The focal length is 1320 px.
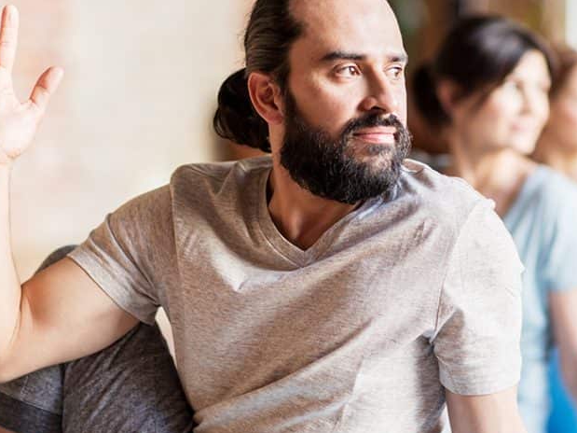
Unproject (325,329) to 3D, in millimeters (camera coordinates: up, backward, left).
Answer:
(-148, -1721, -49)

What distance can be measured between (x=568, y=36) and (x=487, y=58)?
6.59 m

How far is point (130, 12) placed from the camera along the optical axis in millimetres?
6811

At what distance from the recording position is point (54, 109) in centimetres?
630

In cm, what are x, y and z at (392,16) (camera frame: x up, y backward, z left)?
(27, -179, -14)

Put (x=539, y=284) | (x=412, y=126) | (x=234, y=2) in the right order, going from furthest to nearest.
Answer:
(x=234, y=2) > (x=412, y=126) > (x=539, y=284)

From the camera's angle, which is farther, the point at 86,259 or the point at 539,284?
the point at 539,284

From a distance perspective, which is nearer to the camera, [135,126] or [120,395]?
[120,395]

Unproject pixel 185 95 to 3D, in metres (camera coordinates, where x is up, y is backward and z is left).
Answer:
(0.67, -7.35, 0.58)

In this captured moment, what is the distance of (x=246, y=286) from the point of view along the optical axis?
177 cm

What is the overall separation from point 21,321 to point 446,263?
59 centimetres

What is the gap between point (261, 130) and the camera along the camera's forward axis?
2026 mm

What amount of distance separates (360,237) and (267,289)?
14 cm

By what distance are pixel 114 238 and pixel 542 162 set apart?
1682mm

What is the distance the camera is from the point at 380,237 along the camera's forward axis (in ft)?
5.63

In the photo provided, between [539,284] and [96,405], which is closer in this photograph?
[96,405]

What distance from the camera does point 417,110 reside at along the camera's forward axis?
2.99 meters

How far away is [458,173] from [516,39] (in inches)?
11.8

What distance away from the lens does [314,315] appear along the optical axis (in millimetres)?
1733

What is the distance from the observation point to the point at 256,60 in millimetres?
1890

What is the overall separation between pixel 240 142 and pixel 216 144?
557 centimetres

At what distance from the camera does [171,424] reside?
188 centimetres

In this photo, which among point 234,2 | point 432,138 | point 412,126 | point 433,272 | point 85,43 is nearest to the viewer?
point 433,272
